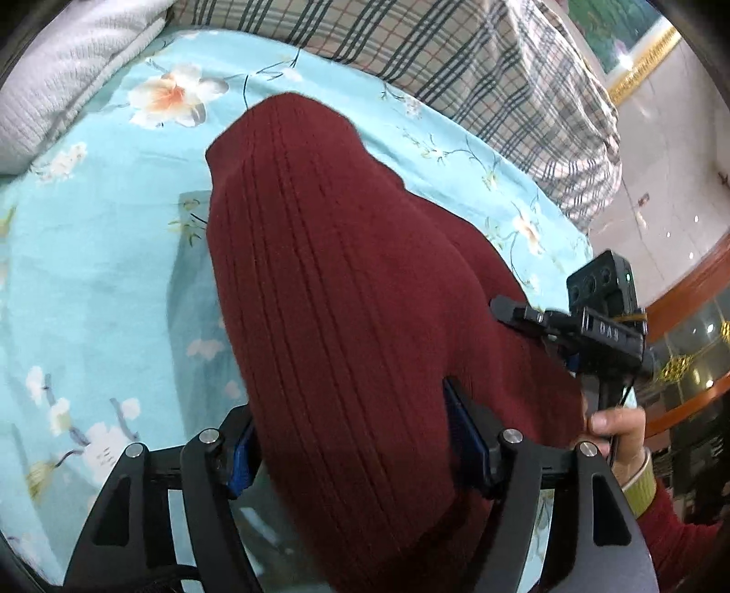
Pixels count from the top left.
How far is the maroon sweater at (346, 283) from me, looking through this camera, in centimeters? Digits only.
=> 8.6
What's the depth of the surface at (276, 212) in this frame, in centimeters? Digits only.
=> 9.0
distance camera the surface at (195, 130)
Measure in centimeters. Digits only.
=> 17.5
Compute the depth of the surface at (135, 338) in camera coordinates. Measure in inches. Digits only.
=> 4.3
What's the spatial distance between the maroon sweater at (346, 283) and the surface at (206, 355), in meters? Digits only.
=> 0.091
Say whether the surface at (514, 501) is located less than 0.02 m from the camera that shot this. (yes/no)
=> No
